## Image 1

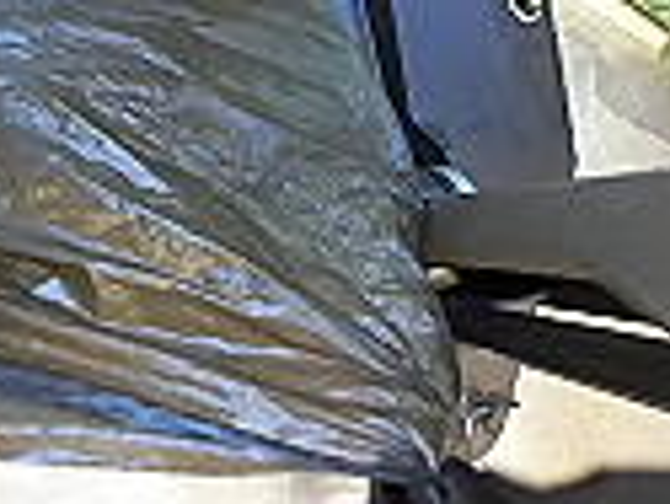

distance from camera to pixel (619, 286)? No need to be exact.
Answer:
17 centimetres
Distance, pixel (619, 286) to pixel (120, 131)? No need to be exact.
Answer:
17 centimetres
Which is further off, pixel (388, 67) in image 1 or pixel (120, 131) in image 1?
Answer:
Pixel (388, 67) in image 1
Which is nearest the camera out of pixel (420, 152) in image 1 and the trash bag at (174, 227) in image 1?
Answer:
The trash bag at (174, 227) in image 1
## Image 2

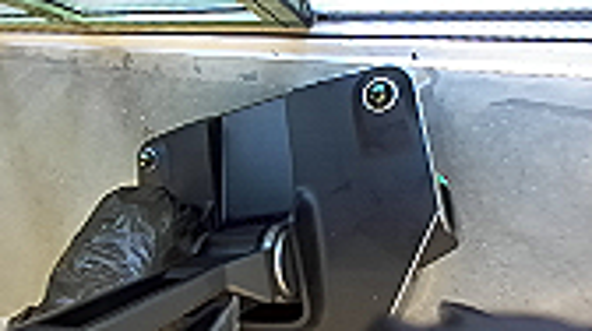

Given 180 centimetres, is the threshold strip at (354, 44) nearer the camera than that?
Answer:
Yes
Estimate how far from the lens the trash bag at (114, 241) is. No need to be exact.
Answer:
46 centimetres
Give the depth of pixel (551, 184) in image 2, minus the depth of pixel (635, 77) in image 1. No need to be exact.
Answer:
-42 centimetres
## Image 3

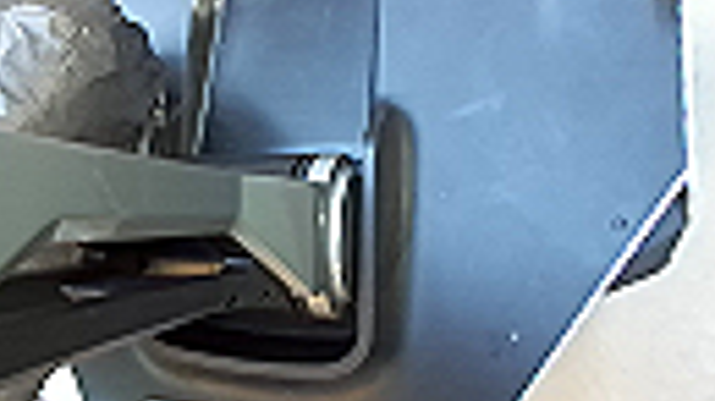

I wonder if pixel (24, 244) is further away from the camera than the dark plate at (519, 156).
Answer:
No
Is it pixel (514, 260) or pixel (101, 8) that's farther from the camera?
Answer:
Pixel (514, 260)
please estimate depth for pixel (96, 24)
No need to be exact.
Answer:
32 centimetres
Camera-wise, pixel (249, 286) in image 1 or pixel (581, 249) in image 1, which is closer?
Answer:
Pixel (249, 286) in image 1
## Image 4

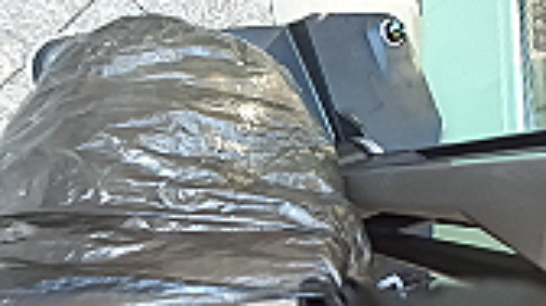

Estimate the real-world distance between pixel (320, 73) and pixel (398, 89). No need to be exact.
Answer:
16 centimetres
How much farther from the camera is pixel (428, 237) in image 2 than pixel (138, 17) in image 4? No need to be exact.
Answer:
25 centimetres
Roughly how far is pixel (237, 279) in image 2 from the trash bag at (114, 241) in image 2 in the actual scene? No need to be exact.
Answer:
19 centimetres
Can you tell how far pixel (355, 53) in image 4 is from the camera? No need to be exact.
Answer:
54 centimetres
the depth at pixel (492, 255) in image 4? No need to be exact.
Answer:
15 centimetres
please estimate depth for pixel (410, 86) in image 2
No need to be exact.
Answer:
49 centimetres
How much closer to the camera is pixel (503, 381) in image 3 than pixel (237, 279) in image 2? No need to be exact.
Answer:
6 centimetres
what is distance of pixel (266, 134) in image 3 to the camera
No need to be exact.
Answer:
47 centimetres
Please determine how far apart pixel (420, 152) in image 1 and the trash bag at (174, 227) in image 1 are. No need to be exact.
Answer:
40 centimetres
